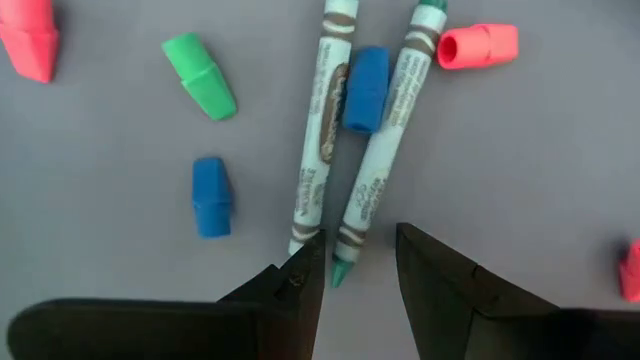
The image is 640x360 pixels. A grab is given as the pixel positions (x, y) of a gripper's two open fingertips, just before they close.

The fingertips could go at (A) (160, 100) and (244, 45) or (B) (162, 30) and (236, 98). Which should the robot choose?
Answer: A

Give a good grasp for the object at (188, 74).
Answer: [[155, 99], [257, 55]]

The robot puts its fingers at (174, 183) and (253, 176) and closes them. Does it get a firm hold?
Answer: Yes

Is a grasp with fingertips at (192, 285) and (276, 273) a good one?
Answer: No

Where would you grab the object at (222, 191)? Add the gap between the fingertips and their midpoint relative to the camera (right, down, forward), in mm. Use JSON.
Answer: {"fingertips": [[165, 197], [266, 191]], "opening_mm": 32, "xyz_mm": [-34, 4, 102]}

